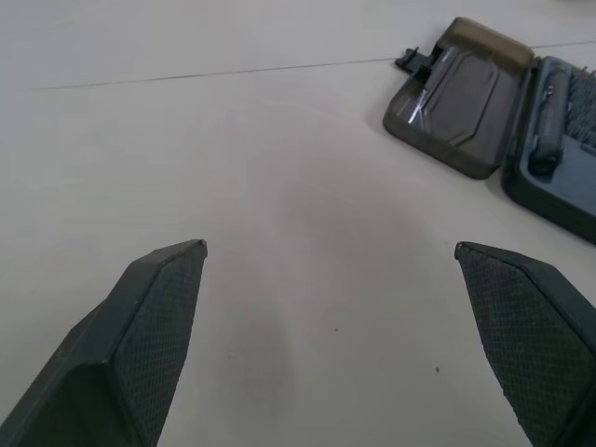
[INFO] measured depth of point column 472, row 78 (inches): 11
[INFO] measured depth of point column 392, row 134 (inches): 9
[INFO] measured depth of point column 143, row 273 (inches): 3
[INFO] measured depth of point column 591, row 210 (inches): 8
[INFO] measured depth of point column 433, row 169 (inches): 9
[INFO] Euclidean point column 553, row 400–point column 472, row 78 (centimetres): 28
